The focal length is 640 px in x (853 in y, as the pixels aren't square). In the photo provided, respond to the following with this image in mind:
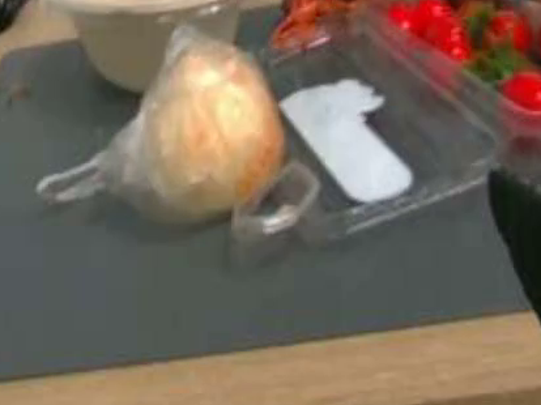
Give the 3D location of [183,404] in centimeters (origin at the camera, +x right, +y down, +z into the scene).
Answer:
(-3.3, 5.6, 23.7)

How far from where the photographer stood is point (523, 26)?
0.415 metres

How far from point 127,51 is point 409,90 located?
0.602ft

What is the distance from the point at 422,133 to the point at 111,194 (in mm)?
173

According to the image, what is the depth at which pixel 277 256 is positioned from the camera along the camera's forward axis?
29.9 cm

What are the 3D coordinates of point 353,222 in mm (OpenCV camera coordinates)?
(36, 7, 299)

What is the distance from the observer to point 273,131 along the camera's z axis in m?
0.330

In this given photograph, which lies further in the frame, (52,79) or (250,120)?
(52,79)

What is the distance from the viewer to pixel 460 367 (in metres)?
0.241

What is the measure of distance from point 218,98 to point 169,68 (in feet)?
0.109

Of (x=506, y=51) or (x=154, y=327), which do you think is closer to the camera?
(x=154, y=327)

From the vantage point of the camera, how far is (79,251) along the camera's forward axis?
0.316 m

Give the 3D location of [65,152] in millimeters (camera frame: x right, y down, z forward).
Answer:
(-135, -24, 404)

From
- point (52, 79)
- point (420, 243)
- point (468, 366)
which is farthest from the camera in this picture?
point (52, 79)

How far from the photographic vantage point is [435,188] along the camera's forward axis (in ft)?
1.039

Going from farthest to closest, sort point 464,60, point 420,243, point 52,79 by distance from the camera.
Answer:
point 52,79 > point 464,60 > point 420,243

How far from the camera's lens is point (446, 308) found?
0.866 feet

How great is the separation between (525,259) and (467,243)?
7.34 inches

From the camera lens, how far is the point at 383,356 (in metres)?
0.248

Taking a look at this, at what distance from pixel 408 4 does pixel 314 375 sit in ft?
0.911

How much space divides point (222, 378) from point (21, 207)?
0.574 feet

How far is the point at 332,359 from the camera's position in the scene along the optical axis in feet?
0.813
